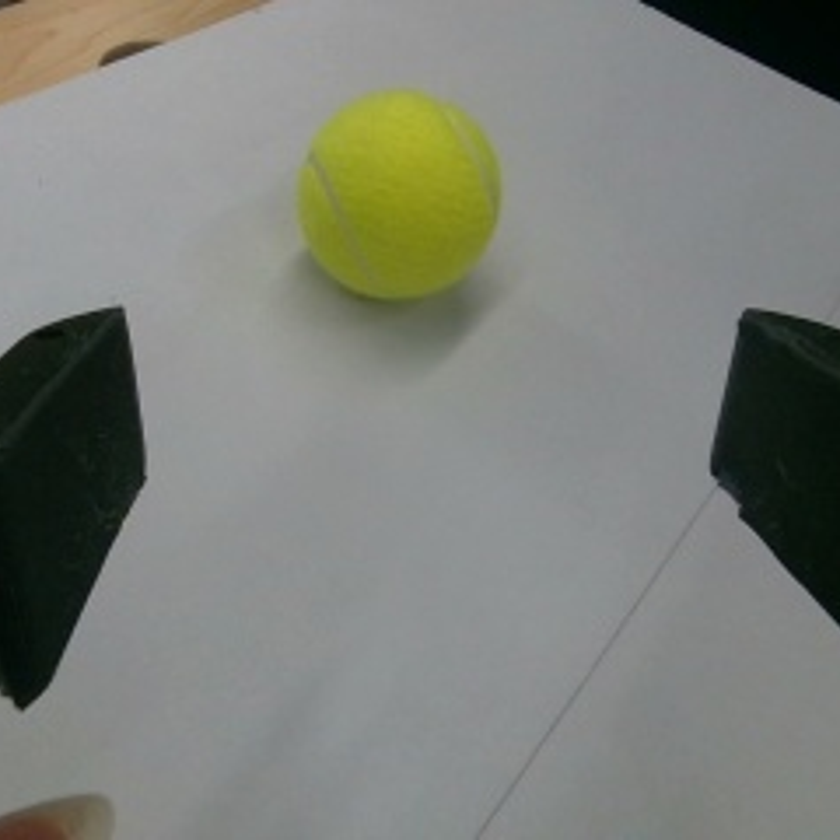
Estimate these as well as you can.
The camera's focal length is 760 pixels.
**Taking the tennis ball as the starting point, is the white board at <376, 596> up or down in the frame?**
down

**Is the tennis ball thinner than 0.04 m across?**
no

